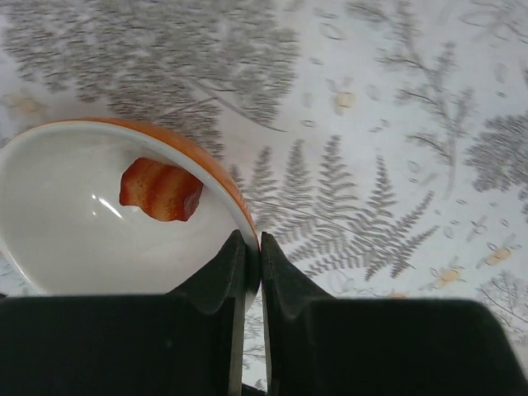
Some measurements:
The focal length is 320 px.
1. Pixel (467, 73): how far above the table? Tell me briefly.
It's 0 mm up.
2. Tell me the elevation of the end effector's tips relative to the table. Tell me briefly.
I'd estimate 46 mm.
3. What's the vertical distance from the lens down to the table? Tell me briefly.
The camera is at 164 mm.
